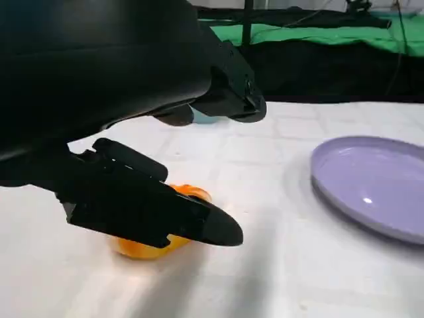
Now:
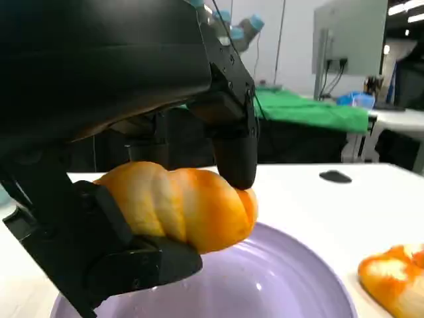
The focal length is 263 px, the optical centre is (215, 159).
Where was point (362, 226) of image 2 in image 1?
out of view
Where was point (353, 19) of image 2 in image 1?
out of view
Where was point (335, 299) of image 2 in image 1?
out of view
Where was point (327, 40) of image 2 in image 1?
out of view
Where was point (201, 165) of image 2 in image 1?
[330, 101]
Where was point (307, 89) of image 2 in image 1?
out of view
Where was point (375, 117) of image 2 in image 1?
out of view
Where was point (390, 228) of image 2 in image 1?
out of view
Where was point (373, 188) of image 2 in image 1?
out of view
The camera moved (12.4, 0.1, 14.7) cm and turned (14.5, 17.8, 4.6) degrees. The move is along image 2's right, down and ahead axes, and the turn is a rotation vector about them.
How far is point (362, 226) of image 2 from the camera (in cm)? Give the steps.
Same point in image 1: out of view, so can't triangulate
Estimated depth ≈ 33.6 cm
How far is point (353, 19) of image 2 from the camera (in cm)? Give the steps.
Same point in image 1: out of view, so can't triangulate
Estimated depth ≈ 112.5 cm
